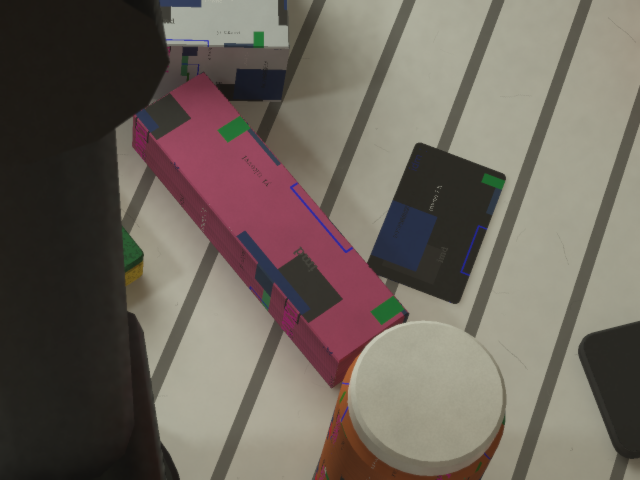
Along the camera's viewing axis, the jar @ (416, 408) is 87cm out.
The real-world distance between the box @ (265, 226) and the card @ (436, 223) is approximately 11cm.
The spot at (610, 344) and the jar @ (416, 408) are 21cm apart.
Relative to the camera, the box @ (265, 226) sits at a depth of 102cm.
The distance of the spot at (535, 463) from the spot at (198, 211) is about 22cm.
